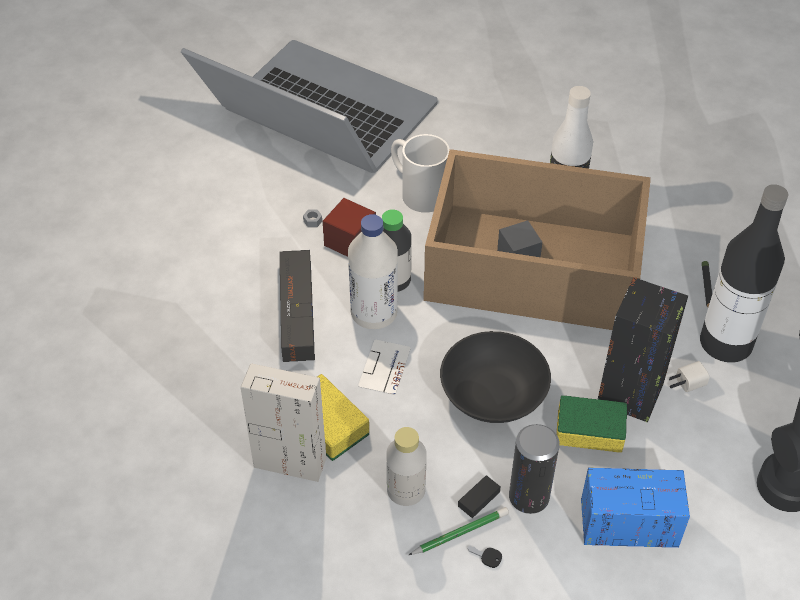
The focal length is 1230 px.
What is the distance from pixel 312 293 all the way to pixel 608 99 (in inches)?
25.62

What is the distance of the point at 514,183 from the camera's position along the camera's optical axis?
186.3 centimetres

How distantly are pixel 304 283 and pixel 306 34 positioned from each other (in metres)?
0.620

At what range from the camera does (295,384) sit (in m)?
1.494

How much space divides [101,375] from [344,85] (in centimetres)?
68.7

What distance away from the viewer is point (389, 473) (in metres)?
1.556

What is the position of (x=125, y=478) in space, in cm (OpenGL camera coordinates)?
(-36.1, -23.5, -162.1)

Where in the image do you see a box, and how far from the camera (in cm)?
(296, 306), 176.5 cm

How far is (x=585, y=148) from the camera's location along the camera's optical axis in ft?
5.960

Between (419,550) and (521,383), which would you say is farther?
(521,383)

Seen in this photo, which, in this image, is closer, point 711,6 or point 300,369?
point 300,369

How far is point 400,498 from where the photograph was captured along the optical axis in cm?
158.3

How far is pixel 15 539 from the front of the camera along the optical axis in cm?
156.3

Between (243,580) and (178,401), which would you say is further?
(178,401)

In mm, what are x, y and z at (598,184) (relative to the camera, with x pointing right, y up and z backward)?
(295, 171, -1830)

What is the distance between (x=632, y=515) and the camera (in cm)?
149.9

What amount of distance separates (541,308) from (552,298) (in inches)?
1.14

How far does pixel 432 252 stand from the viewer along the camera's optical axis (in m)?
1.732

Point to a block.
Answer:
[479, 496]
